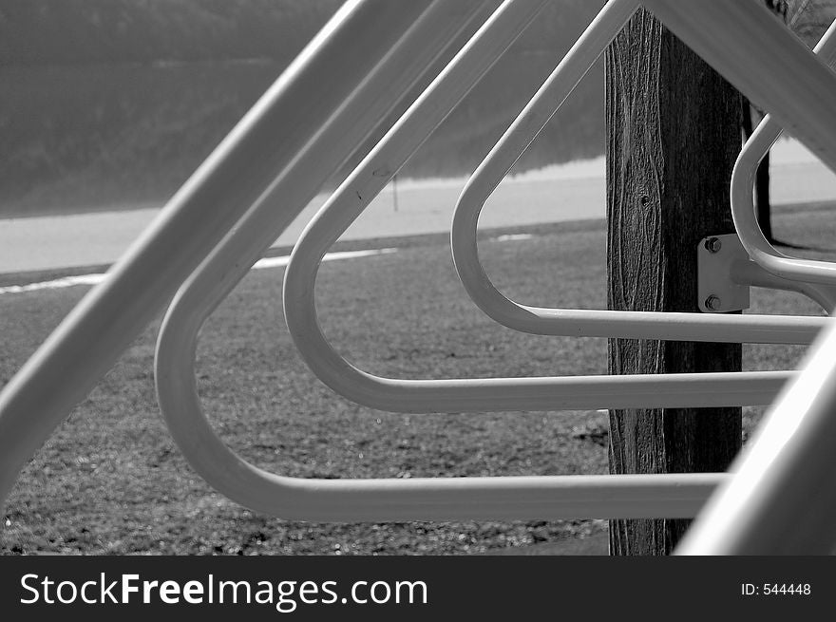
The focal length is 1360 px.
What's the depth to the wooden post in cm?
153.1
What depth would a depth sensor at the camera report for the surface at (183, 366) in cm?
86.4
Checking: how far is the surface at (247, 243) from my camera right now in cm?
82.6
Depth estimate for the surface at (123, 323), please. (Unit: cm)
76.6
